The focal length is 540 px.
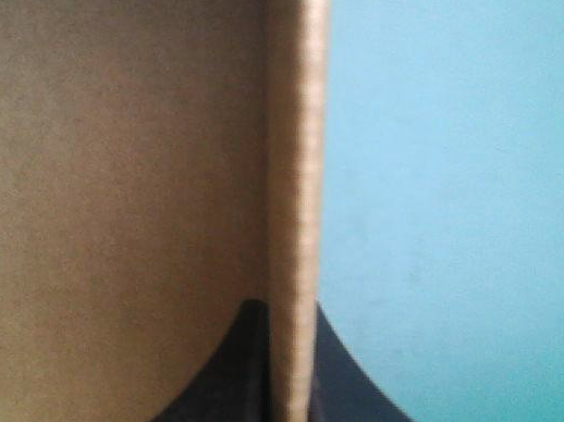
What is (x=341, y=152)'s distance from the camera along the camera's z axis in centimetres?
28.2

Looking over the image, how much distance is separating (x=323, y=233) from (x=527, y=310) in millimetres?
127

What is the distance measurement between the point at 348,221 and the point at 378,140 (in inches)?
1.82

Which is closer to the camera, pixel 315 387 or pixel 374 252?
pixel 315 387

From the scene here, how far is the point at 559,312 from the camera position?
1.023 ft

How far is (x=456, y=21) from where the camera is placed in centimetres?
27.9

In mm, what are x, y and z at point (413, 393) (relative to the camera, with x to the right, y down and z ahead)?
(69, 96, 289)

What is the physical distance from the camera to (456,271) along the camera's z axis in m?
0.299

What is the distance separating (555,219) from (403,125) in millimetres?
106

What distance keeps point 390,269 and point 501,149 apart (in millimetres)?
92

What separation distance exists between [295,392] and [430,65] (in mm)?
245

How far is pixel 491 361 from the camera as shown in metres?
0.301

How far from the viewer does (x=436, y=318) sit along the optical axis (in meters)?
0.295

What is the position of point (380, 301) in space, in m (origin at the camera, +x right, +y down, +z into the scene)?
(0.052, 0.048, 0.286)

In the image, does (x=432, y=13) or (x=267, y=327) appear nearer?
(x=267, y=327)

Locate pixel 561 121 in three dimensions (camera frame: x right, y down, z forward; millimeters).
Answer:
(152, -49, 298)

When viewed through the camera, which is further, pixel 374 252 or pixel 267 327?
pixel 374 252

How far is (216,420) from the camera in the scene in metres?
0.074

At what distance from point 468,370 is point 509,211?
0.296 ft

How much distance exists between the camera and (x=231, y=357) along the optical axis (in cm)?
9.2

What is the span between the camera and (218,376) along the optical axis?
0.283 feet
